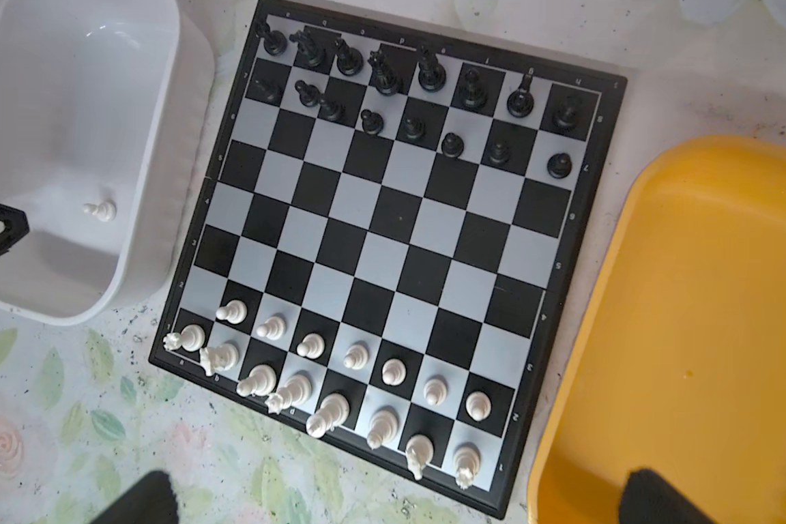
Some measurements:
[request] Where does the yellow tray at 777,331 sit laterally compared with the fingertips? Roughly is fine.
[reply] Looks like 240 mm to the right.
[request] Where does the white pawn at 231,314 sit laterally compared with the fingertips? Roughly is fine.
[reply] Looks like 118 mm to the left.
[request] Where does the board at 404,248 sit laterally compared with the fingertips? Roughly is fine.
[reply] Looks like 8 mm to the right.
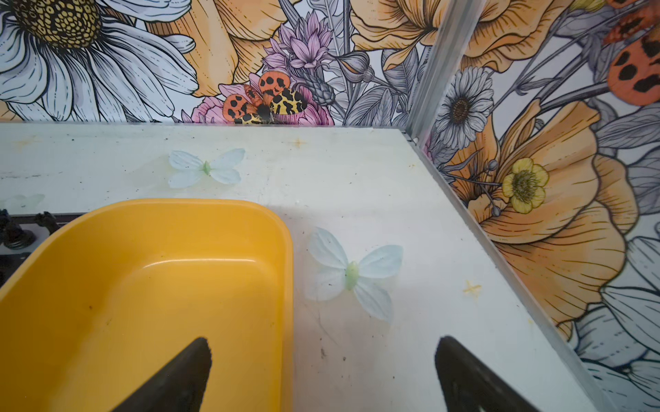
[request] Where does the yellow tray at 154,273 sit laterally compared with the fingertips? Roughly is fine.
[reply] Looks like 150 mm to the left.
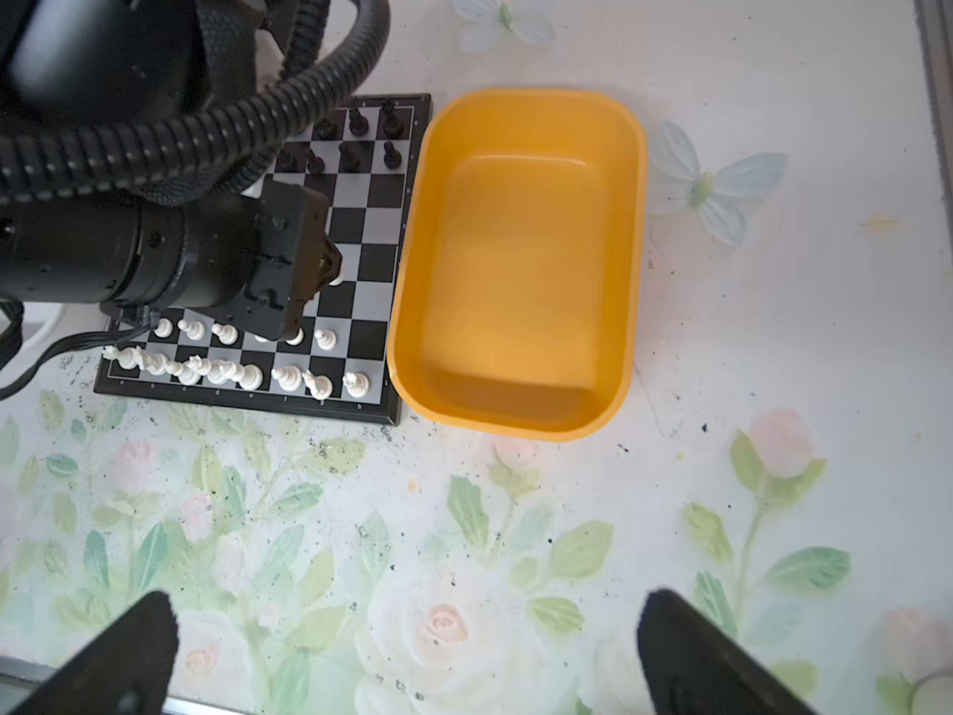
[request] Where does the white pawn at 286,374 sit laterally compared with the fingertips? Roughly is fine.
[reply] Looks like 95 mm to the left.
